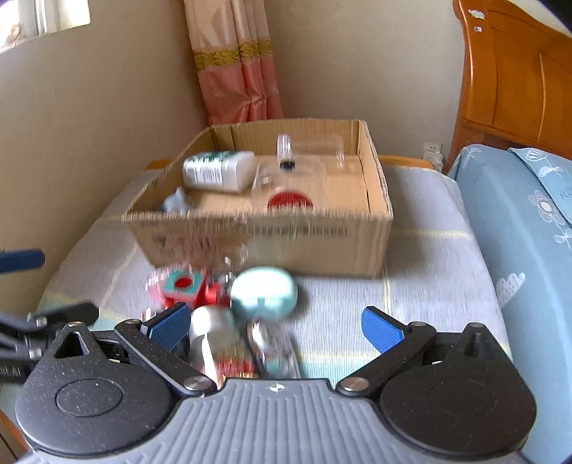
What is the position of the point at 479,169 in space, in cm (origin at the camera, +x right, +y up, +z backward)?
(61.2, 22.7, -60.3)

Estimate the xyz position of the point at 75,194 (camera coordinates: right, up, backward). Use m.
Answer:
(-0.362, 0.091, -0.374)

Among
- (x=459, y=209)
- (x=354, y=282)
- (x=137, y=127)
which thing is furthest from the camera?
(x=137, y=127)

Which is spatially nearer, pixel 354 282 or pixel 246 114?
pixel 354 282

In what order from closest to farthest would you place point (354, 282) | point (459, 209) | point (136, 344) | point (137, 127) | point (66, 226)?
point (136, 344) < point (354, 282) < point (459, 209) < point (66, 226) < point (137, 127)

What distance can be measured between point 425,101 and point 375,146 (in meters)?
0.299

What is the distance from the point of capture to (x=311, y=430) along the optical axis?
42mm

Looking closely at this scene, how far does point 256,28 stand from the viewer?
577mm

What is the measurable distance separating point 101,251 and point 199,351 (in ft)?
0.800

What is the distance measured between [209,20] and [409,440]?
804 millimetres

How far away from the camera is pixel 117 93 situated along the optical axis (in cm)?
41.9

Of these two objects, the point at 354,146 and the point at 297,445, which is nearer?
the point at 297,445

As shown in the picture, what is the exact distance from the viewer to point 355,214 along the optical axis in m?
0.191

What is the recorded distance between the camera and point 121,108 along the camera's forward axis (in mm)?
445

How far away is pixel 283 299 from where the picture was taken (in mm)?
217

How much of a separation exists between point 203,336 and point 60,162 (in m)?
0.409

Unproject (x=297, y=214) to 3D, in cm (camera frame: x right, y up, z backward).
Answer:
(1.6, 2.3, -19.7)

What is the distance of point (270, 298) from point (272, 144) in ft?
0.910

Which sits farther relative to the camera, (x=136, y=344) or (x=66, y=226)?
(x=66, y=226)

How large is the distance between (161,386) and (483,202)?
32.63 inches

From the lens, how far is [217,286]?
0.684 feet

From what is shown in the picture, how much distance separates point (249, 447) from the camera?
0.038 metres

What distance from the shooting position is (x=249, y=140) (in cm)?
40.3
